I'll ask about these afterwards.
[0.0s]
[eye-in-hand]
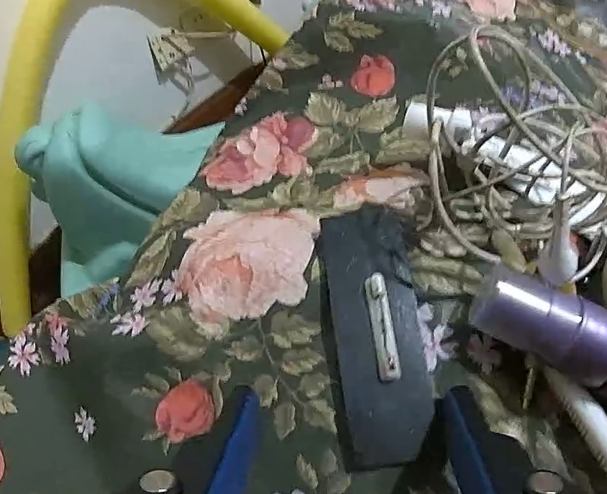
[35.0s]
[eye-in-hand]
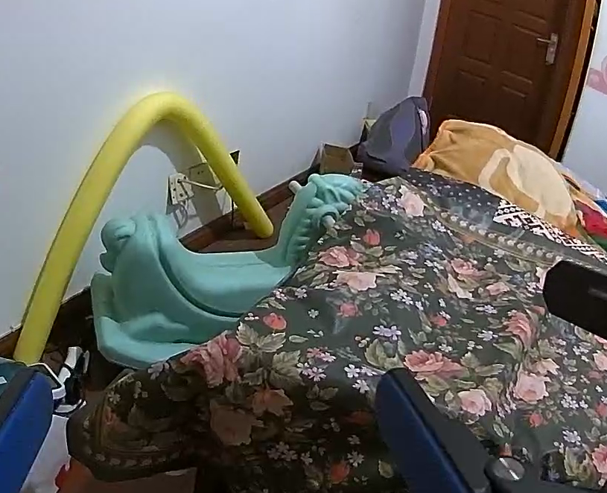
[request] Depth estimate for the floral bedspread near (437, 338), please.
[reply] 0.488 m
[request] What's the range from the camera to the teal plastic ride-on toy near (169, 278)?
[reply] 0.856 m
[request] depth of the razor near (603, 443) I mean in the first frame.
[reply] 0.093 m
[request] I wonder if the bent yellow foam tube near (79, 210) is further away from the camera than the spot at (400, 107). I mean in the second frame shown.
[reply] No
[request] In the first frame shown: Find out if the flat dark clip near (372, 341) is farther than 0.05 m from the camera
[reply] Yes
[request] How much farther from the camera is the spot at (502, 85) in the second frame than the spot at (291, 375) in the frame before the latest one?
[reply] 2.586 m
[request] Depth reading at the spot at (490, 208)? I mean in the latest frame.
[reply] 0.775 m
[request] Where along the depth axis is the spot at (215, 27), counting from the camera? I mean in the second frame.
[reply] 1.063 m
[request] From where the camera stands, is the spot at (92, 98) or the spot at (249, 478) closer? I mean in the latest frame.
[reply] The spot at (249, 478)
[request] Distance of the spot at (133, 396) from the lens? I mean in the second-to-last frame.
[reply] 0.122 m
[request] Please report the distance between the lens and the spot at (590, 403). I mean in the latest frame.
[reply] 0.455 m
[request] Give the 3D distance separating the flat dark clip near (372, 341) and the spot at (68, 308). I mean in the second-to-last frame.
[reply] 0.114 m
